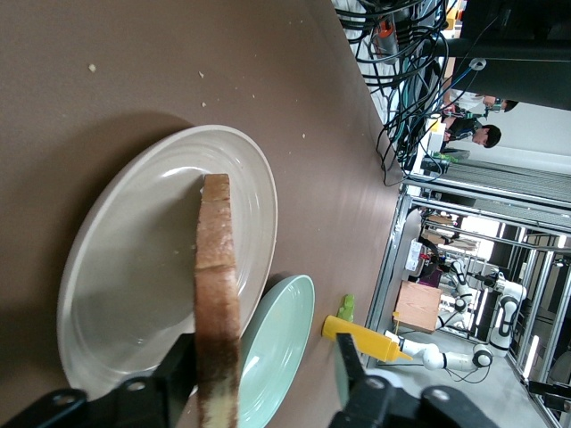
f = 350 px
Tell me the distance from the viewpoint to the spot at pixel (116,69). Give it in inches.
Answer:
6.8 inches from the camera.
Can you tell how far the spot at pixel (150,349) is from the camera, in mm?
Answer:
234 millimeters from the camera.
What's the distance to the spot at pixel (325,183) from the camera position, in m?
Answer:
Its depth is about 0.511 meters.
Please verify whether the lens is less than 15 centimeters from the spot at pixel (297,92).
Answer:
No
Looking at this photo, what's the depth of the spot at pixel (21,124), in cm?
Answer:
14.1 centimeters.
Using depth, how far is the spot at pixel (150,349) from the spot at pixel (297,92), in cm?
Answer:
27.4 centimeters or so.
